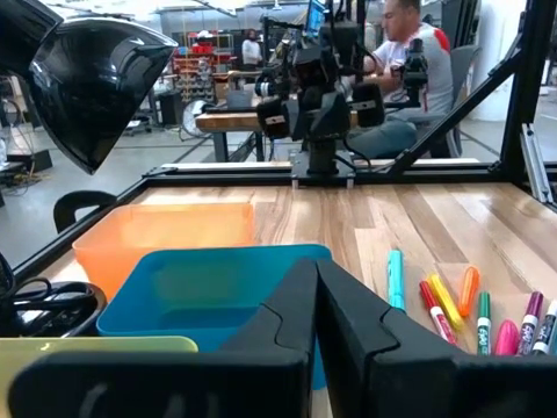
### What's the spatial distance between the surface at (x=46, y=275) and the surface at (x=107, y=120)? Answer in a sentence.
The surface at (x=46, y=275) and the surface at (x=107, y=120) sit about 0.308m from each other.

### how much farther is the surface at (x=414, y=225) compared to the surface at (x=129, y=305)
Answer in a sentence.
The surface at (x=414, y=225) is farther from the camera than the surface at (x=129, y=305) by 0.219m.

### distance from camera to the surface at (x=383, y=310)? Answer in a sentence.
In camera coordinates, the surface at (x=383, y=310) has a depth of 0.073m.

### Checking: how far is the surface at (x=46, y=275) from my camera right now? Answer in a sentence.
In this image, the depth of the surface at (x=46, y=275) is roughly 0.476m.

